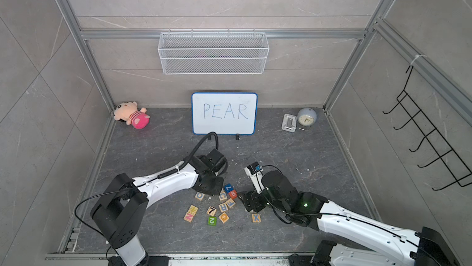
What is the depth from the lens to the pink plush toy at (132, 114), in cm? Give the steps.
Real size ≈ 19.1 cm
Edges: (115, 106), (150, 121)
Size in pixels = √((150 - 115)² + (121 - 106)²) = 38 px
Focal length ≈ 230 px
Depth = focal length × real size / size in pixels = 230 × 19.1 / 38 = 115.6 cm
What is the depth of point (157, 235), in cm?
82.2
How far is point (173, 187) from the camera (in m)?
0.56
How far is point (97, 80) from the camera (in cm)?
109.6
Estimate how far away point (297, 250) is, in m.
0.79
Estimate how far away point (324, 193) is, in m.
0.93
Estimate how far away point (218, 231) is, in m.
0.83
